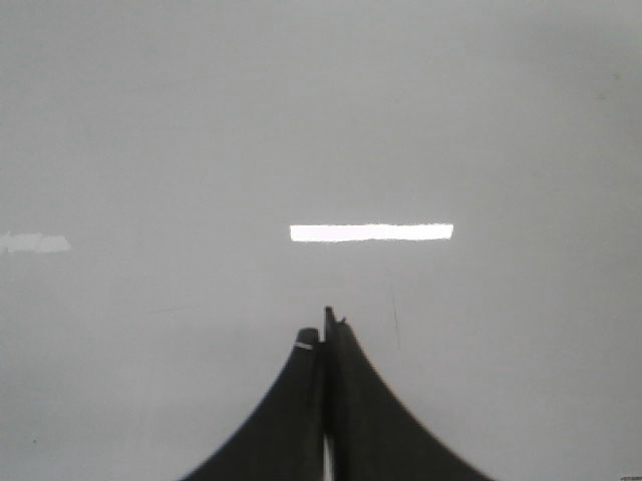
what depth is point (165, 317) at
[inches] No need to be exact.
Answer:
About 14 in.
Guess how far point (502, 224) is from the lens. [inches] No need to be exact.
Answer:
Roughly 14 in.
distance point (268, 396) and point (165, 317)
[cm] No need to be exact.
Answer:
My estimate is 31 cm.
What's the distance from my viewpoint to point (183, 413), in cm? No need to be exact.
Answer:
The depth is 36 cm.
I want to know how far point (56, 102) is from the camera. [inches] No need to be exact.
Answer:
15 in, roughly.
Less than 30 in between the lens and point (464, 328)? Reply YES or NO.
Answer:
YES
